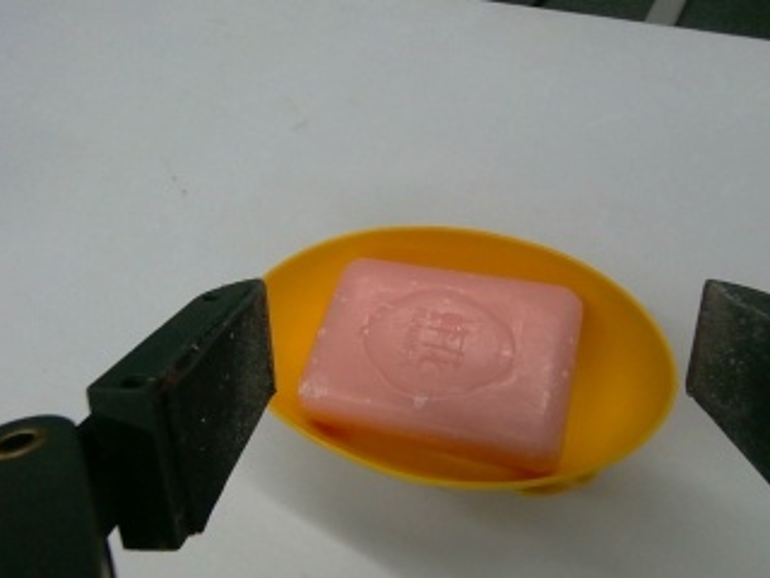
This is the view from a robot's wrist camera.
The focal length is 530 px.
**Question:** Before the grasp: does the pink soap bar fit within a 30 millimeters grip aperture?
A. No
B. Yes
**Answer:** A.

**Question:** What's your best estimate of how long the pink soap bar is?
A. 36 millimeters
B. 72 millimeters
C. 102 millimeters
D. 51 millimeters
**Answer:** B.

